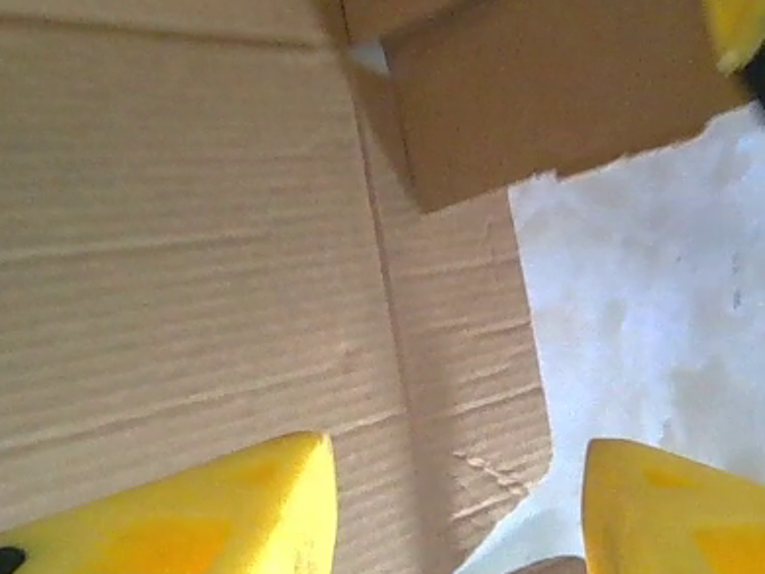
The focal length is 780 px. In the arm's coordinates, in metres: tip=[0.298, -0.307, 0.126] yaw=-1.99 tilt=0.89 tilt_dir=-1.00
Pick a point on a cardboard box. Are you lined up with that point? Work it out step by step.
Cardboard box: at (138, 245)
Where the gripper would land if lowered vertically: (195, 432)
Error right in the image ≈ -0.017 m
Error up in the image ≈ 0.044 m
Image right, in the arm's axes = (cos(yaw), sin(yaw)) = (cos(-1.99), sin(-1.99)) = (-0.407, -0.913)
Image up, in the arm's axes = (-sin(yaw), cos(yaw)) = (0.913, -0.407)
Move = error right · image right + error up · image up = -0.017 · (-0.407, -0.913) + 0.044 · (0.913, -0.407) = (0.047, -0.002) m
Target = tip + move = (0.298, -0.307) + (0.047, -0.002) = (0.345, -0.309) m
Length of the move = √(0.047² + (-0.002)²) = 0.047 m
Lined up (within 0.02 m)? 0.047 ≥ 0.02, so no
